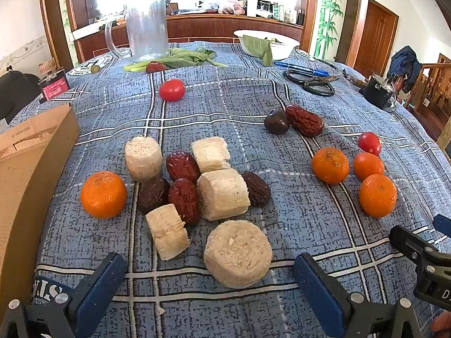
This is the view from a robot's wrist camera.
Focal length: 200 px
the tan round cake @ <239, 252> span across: 3.1 cm
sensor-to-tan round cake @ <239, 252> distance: 8.6 cm
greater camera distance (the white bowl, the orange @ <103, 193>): The white bowl
